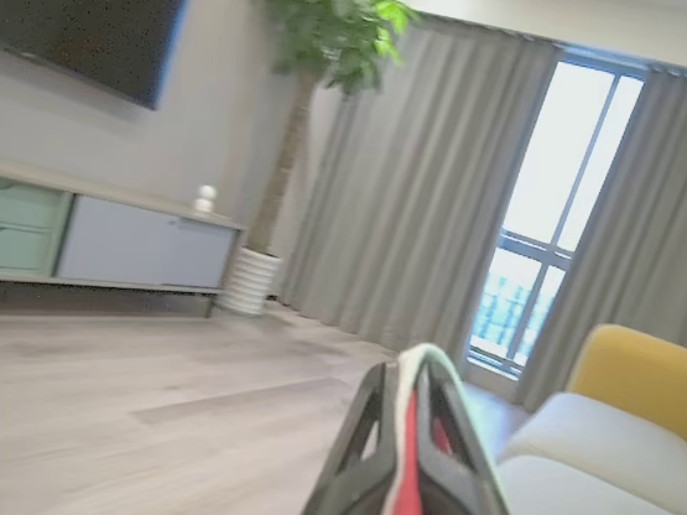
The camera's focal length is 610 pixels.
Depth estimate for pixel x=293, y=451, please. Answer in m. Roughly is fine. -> Pixel x=293, y=451 has a depth from the camera of 1.82 m.
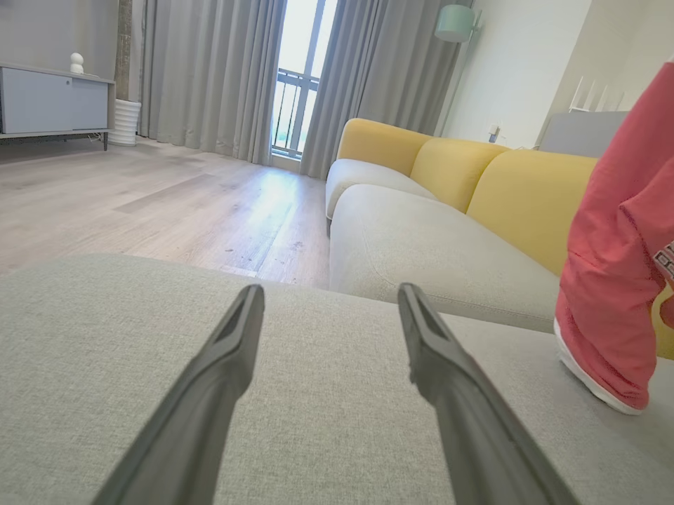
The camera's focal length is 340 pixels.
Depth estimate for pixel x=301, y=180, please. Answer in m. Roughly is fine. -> Pixel x=301, y=180 has a depth from the camera of 3.32 m.
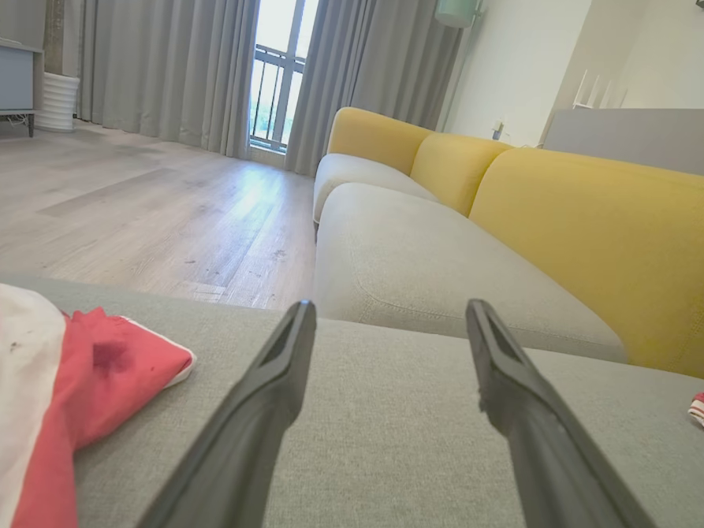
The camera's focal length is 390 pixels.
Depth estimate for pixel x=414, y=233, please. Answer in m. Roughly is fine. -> Pixel x=414, y=233 has a depth from the camera of 0.91 m.
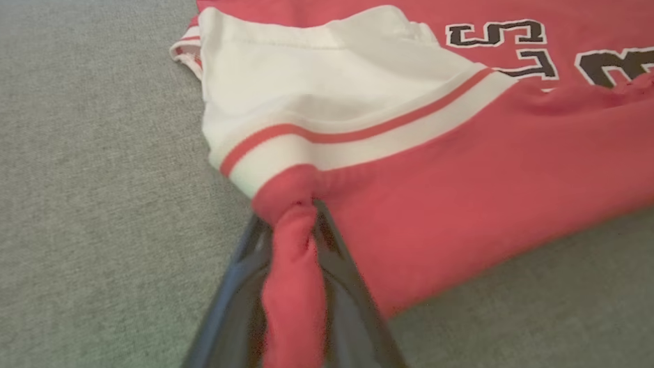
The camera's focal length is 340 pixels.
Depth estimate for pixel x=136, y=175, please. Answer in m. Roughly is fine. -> Pixel x=136, y=175 has a depth from the camera of 0.13 m.
